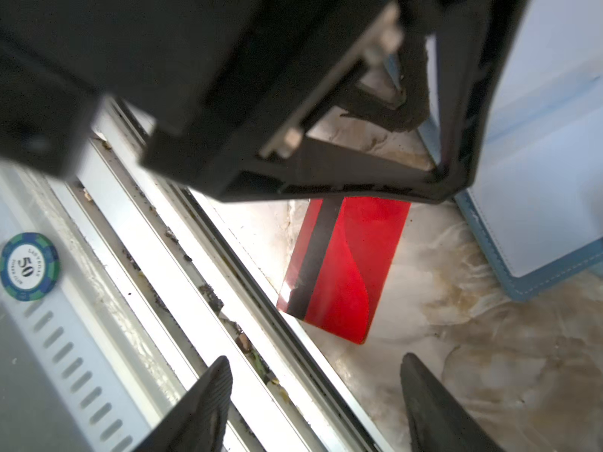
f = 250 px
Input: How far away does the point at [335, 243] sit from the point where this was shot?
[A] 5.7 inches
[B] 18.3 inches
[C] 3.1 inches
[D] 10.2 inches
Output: A
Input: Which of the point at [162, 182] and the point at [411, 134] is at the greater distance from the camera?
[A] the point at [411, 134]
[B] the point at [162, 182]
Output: B
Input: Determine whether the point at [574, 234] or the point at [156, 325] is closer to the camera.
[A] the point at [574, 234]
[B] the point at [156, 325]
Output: A
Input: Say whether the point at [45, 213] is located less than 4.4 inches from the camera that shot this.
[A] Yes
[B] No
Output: B
